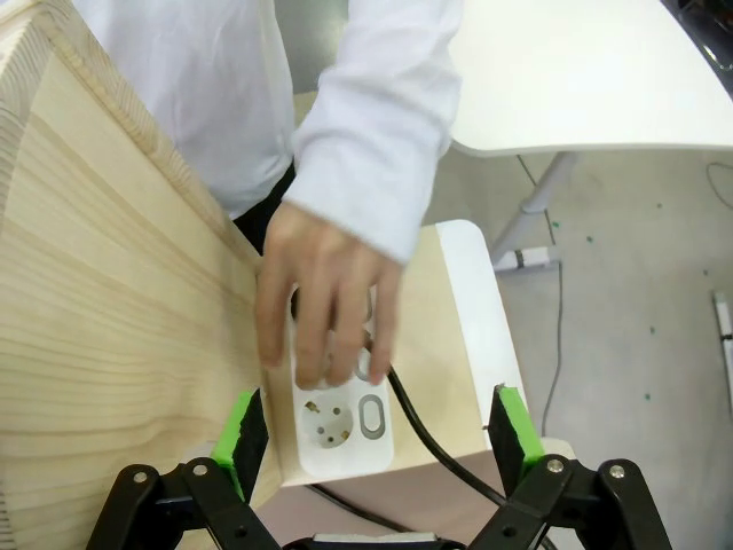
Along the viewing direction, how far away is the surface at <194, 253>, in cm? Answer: 21.9 cm.
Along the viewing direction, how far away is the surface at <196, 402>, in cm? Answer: 18.7 cm.
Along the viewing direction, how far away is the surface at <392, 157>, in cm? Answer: 23.3 cm.
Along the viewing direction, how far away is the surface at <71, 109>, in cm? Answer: 10.9 cm.
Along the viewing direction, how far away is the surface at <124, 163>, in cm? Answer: 14.9 cm.
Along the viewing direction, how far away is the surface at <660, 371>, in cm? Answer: 121.6 cm.
